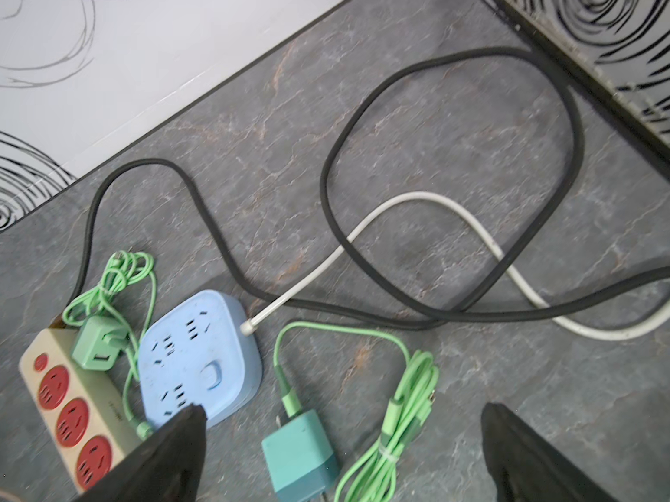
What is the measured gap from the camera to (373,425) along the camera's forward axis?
0.710ft

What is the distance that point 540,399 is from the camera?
18.8 centimetres

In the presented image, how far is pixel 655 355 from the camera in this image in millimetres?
176

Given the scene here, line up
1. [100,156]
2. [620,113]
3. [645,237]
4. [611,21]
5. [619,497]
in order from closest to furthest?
[619,497] < [645,237] < [611,21] < [620,113] < [100,156]

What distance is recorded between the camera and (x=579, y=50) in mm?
292

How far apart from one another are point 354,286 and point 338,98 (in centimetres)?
20.1

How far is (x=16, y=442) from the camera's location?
0.319 meters

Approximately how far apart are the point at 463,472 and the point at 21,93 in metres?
0.594

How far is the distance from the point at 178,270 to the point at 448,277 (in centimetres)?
27.5

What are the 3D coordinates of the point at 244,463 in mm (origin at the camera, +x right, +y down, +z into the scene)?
(-73, 161, 237)

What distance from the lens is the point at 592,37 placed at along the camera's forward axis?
0.274 meters

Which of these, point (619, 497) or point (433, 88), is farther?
point (433, 88)

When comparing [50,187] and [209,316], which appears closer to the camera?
[209,316]

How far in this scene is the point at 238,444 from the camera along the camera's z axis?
0.243 metres

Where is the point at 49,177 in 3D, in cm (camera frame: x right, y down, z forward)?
(-43.6, -10.5, 46.0)

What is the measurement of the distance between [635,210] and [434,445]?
212 millimetres

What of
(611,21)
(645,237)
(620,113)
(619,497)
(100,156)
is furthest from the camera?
(100,156)

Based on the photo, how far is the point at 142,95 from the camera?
0.414 metres

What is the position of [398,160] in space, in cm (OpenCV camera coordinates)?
(6.1, -8.1, 27.6)

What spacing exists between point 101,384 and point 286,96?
0.345 meters

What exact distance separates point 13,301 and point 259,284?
366 millimetres

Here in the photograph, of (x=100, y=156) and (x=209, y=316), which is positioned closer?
(x=209, y=316)

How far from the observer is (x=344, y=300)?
25.2cm
